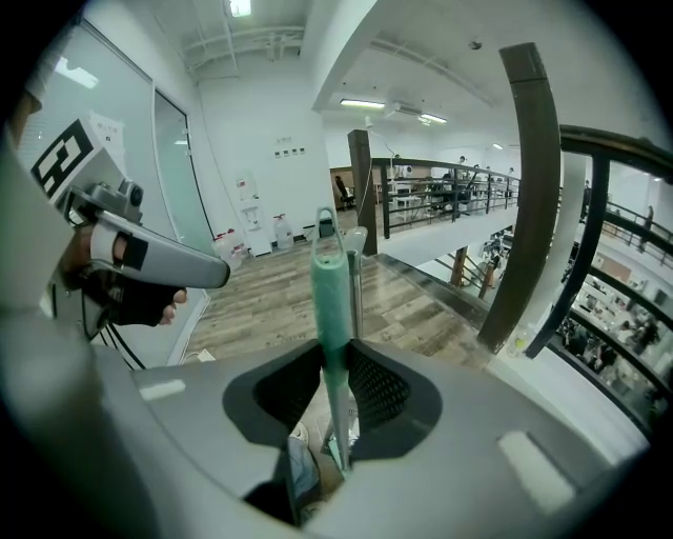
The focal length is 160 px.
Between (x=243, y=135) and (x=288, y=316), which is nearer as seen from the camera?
(x=288, y=316)

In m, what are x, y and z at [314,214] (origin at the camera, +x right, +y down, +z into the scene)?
(-0.385, -0.856, 2.697)

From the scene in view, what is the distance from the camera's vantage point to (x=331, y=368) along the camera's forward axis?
10.9 centimetres

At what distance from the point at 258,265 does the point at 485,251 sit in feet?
22.71

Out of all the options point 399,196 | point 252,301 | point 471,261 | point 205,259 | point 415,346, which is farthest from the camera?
point 471,261

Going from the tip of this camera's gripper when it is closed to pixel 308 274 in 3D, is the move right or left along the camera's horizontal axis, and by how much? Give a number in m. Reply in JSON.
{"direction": "left", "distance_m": 0.289}

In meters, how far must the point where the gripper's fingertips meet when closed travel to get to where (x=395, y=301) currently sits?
1.07

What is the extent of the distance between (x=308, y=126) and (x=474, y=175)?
3.15 m

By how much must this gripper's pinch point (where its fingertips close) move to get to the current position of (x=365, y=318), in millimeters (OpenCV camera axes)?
(188, 300, 874)

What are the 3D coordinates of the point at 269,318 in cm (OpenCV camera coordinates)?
(-50.4, 41.3, 110.7)

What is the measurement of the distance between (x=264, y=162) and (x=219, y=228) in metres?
1.24

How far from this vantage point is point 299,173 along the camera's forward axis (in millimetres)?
2360

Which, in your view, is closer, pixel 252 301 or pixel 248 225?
pixel 252 301

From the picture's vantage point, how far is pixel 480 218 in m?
2.39

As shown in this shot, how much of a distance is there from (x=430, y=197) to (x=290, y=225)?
2513 millimetres

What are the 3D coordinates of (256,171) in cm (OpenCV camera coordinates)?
(-125.4, -142.9, 211.5)

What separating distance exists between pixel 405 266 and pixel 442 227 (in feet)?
3.90

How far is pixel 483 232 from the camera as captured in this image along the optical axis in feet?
8.15

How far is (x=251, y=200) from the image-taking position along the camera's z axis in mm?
2137

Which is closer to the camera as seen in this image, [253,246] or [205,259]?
[205,259]

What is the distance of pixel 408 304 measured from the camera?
1.02 meters

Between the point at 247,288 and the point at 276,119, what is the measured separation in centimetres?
255.0

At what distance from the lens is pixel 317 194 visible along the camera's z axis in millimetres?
2586

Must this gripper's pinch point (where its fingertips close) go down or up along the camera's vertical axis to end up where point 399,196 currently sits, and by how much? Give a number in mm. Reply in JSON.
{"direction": "up", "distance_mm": 858}

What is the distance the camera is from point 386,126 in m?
4.33

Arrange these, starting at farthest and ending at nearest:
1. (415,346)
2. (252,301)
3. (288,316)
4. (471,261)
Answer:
(471,261) → (252,301) → (288,316) → (415,346)

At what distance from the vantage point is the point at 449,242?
2161 mm
